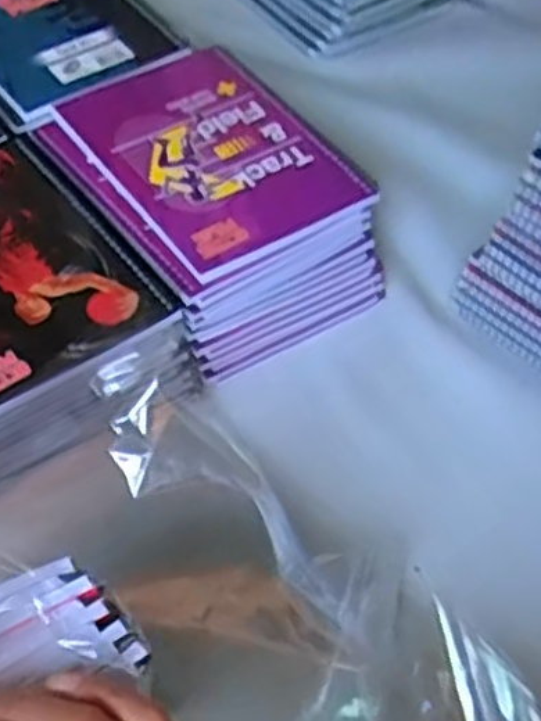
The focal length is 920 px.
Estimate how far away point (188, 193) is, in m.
0.626
